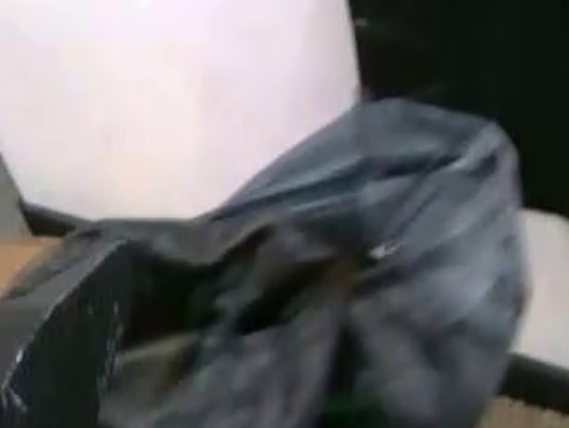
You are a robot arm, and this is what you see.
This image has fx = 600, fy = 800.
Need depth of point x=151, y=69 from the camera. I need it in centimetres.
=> 66.6 cm
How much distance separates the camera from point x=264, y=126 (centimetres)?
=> 63.0 cm
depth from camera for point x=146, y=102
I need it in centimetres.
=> 70.3 cm
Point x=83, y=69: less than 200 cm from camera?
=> yes
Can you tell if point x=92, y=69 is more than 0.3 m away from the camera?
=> yes
